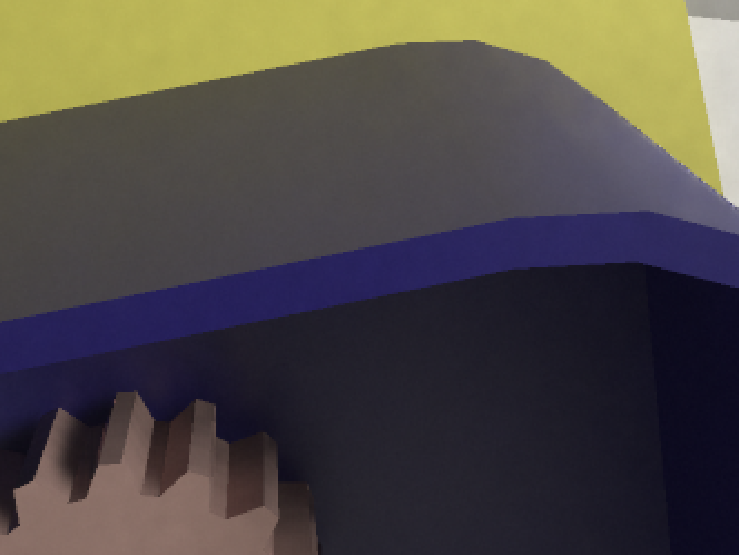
which farther point 611,495 or point 139,18 - point 611,495
point 435,368 distance from lens - 10.6 cm
camera range to point 355,482 - 11.0 cm
point 488,402 distance to camera - 10.8 cm
point 686,388 depth from viewpoint - 9.9 cm
depth to point 317,478 - 11.0 cm
distance between point 611,495 and point 317,478 - 3.2 cm
3D dist point 488,402 to point 686,388 - 2.0 cm
